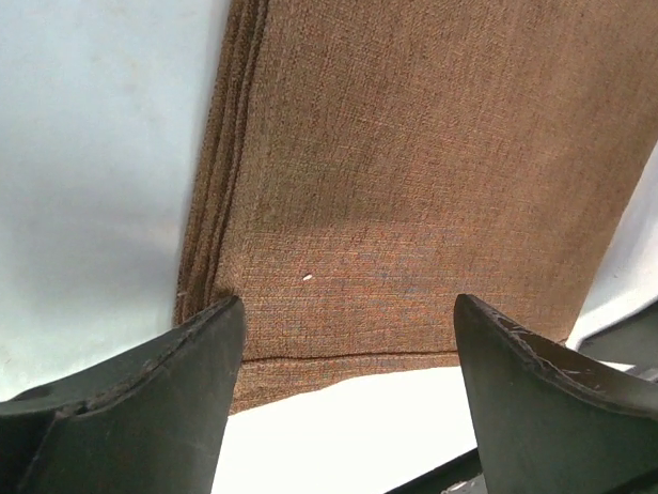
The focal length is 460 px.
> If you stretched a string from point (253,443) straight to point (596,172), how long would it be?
216 millimeters or so.
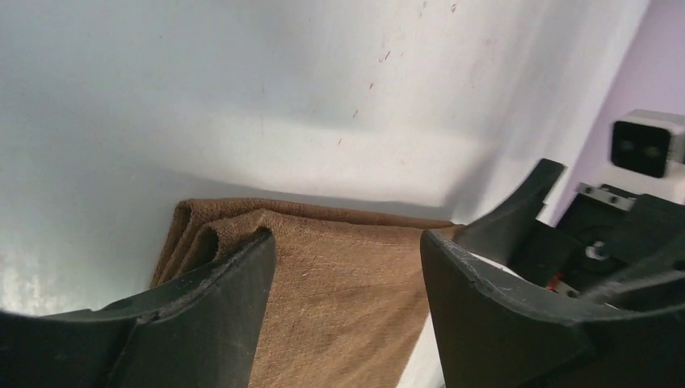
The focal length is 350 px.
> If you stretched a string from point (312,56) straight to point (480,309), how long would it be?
105 millimeters or so.
